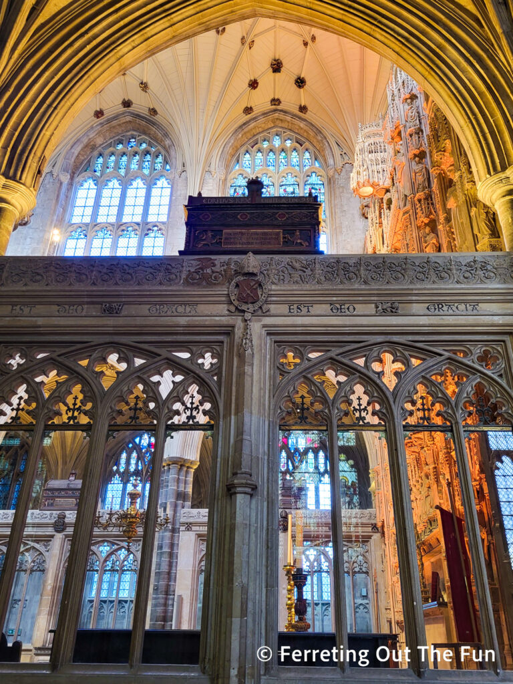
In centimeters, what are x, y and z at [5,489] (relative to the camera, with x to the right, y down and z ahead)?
(-974, 570, 2272)

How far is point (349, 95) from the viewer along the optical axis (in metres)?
24.3

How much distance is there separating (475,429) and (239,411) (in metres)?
2.58

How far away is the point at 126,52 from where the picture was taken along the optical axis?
997cm

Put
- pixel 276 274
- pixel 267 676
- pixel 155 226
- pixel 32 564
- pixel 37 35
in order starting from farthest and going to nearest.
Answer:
pixel 155 226, pixel 32 564, pixel 37 35, pixel 276 274, pixel 267 676

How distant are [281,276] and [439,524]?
6183 mm

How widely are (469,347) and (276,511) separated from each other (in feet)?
9.62

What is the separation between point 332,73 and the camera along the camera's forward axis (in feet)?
78.7

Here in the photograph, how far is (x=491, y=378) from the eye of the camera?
6.52 metres

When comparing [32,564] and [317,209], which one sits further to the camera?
[32,564]

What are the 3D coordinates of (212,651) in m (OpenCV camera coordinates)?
(-0.41, 2.85, 5.39)

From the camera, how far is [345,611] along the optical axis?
18.3 ft

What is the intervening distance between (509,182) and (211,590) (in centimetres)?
623

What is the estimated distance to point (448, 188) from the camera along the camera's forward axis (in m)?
11.8

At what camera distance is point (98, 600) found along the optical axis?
18.2 metres

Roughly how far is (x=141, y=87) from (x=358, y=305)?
2051 centimetres

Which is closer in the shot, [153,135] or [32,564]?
[32,564]

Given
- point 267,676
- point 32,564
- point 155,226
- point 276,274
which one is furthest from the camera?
point 155,226

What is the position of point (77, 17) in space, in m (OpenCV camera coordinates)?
(-2.92, -5.27, 9.54)

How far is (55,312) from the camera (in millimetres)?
7207

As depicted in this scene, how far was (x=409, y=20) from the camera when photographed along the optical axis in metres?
9.26

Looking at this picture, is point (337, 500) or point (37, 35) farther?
point (37, 35)

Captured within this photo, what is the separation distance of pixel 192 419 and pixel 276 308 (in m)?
1.68
